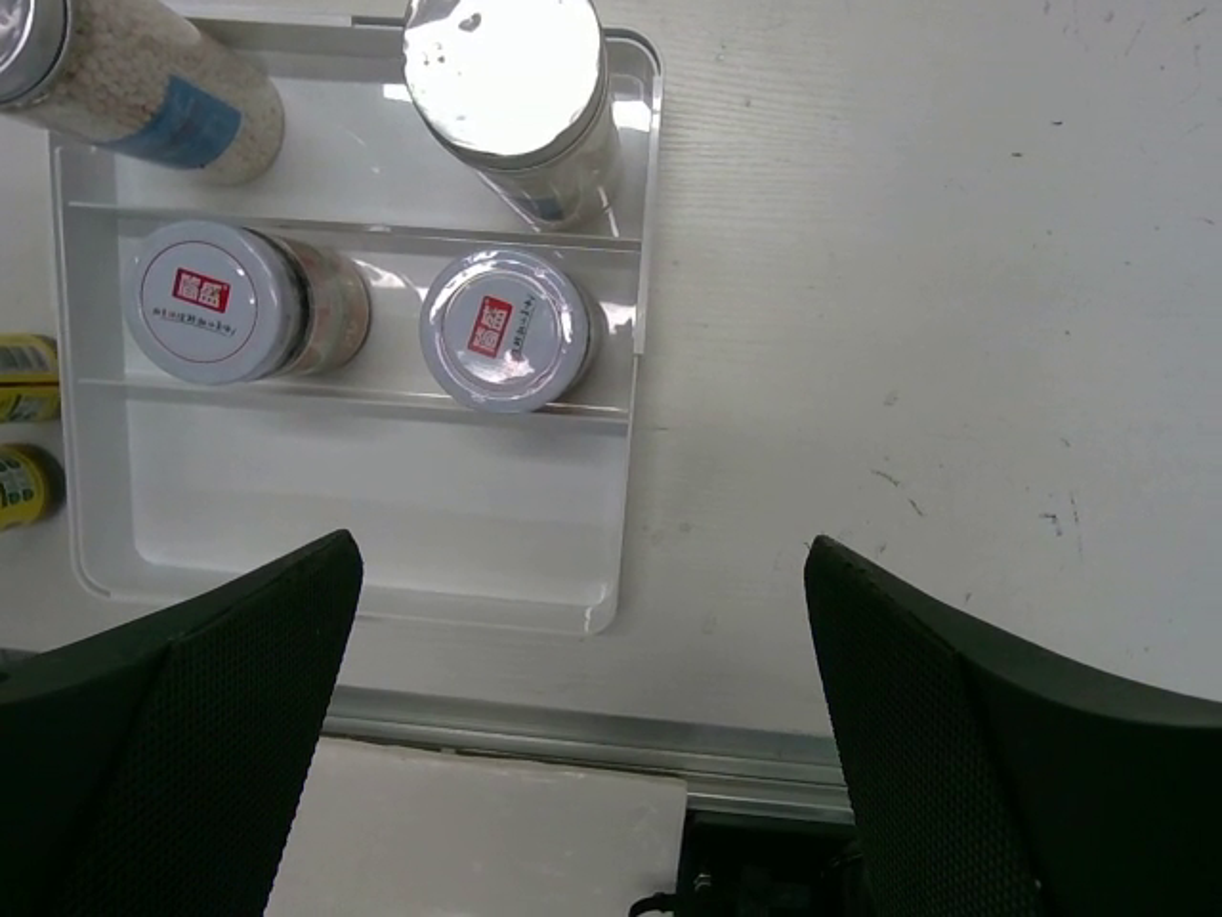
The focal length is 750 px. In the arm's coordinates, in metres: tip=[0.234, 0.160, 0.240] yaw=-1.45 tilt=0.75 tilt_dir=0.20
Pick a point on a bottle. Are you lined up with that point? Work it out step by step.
Bottle: pixel (31, 476)
Spot straight below the gripper: (634, 440)
Error right in the picture ~ -0.307 m
Error up in the picture ~ -0.021 m
Picture right, in the arm's axes = (cos(yaw), sin(yaw)) = (cos(-1.45), sin(-1.45)) = (0.121, -0.993)
Picture up, in the arm's axes = (-sin(yaw), cos(yaw)) = (0.993, 0.121)
Move = error right * picture right + error up * picture up = -0.307 * (0.121, -0.993) + (-0.021) * (0.993, 0.121) = (-0.058, 0.302) m
New position = tip + move = (0.234, 0.160) + (-0.058, 0.302) = (0.176, 0.462) m
Length of the move = sqrt((-0.058)**2 + 0.302**2) = 0.308 m
Lined up (within 0.02 m)? 0.308 >= 0.02, so no
